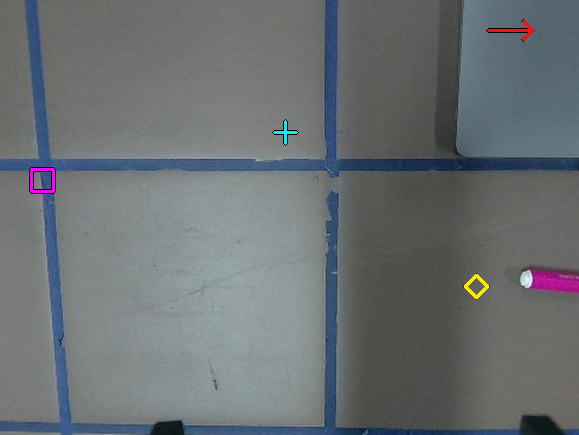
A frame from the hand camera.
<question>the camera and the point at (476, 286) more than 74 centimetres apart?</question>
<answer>No</answer>
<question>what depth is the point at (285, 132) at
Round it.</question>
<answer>It's 45 centimetres away.</answer>
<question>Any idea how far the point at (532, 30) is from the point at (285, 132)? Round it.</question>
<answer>It's about 20 centimetres.</answer>
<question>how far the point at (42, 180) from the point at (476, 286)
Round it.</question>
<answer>Around 38 centimetres, point to point.</answer>
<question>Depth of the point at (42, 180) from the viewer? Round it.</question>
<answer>The camera is 47 centimetres from the point at (42, 180).</answer>
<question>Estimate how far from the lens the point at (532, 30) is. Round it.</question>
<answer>Depth: 41 centimetres.</answer>
